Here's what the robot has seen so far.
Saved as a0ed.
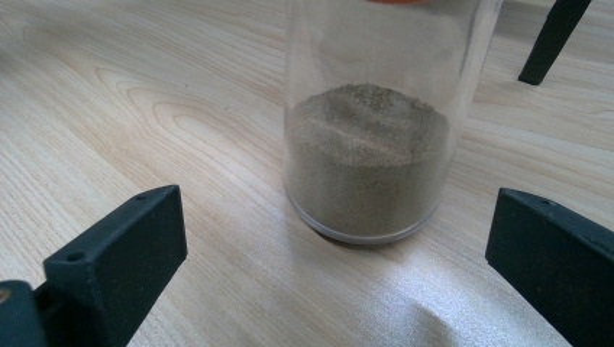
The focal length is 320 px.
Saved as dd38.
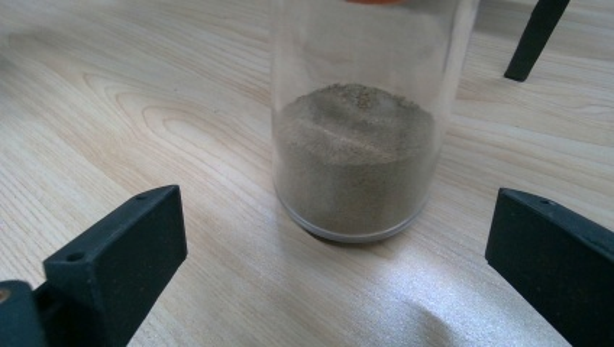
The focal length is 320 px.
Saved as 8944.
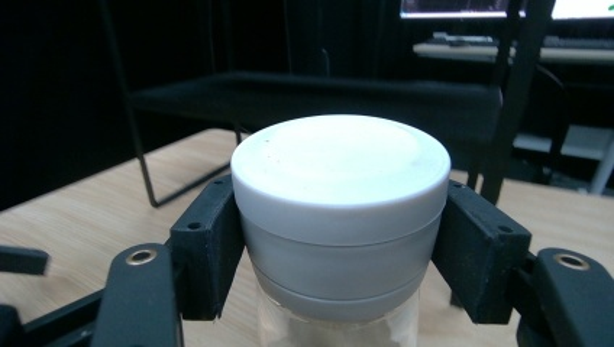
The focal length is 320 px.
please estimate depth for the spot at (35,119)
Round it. 91 cm
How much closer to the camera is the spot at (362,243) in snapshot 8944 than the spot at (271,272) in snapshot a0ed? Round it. 11 cm
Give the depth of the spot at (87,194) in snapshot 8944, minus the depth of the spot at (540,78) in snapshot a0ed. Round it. 12 cm
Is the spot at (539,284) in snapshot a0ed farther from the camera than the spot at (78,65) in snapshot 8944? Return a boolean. False
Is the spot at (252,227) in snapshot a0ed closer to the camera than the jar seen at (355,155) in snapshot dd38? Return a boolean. False
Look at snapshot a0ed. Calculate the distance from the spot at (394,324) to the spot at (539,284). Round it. 9 cm
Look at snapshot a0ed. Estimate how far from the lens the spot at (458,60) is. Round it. 11 cm
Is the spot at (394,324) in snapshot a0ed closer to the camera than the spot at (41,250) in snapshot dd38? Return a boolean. True
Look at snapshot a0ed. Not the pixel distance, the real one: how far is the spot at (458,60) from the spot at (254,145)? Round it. 16 cm
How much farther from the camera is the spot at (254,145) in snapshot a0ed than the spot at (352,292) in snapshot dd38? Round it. 8 cm
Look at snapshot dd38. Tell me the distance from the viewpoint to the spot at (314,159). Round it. 15 cm
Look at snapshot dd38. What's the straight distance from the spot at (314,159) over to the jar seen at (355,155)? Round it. 2 cm
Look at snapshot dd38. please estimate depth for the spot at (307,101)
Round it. 13 cm
